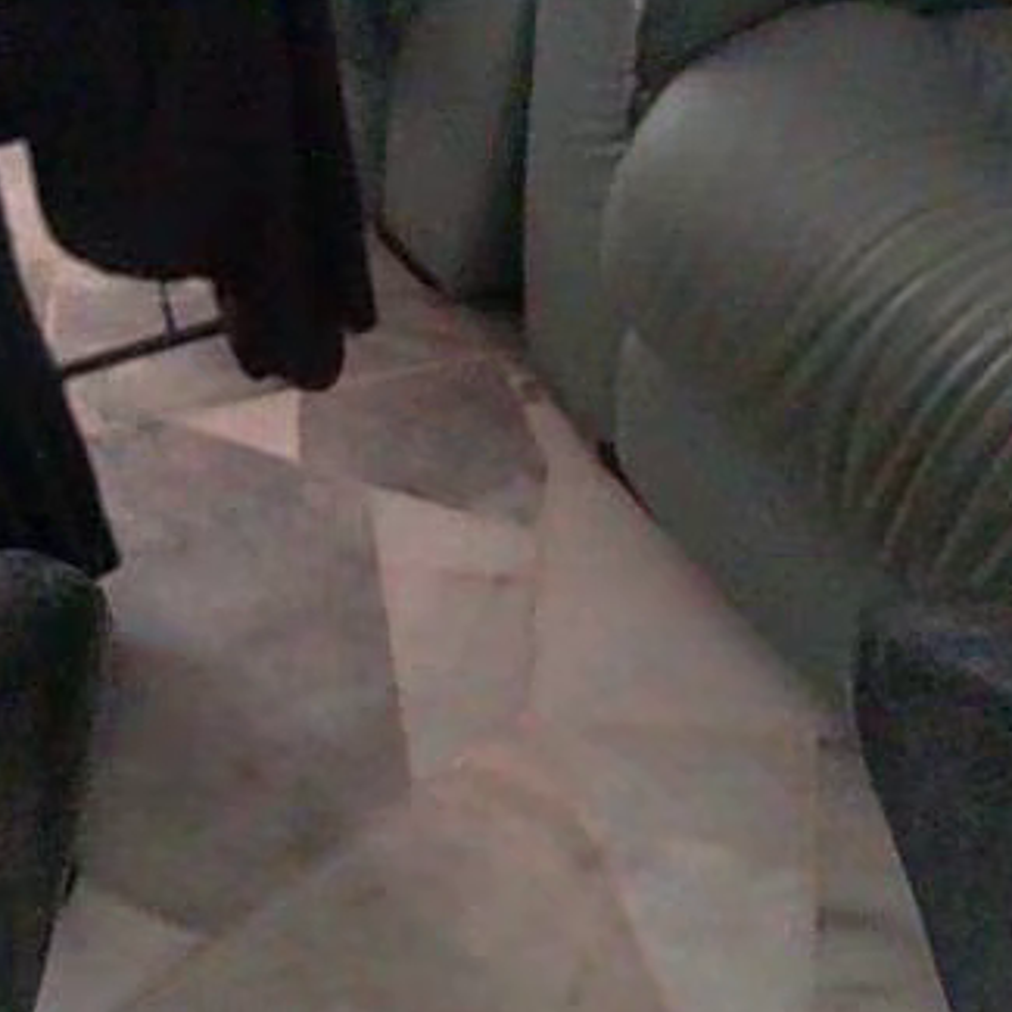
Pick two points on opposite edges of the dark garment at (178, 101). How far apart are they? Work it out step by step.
True span ≈ 16.5 cm
Edge pixels: (18, 127), (338, 76)
Span in pixels = sqrt((338 - 18)^2 + (127 - 76)^2) = 324 px
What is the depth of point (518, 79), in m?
1.048
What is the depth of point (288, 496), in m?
1.133
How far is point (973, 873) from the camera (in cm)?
8.2
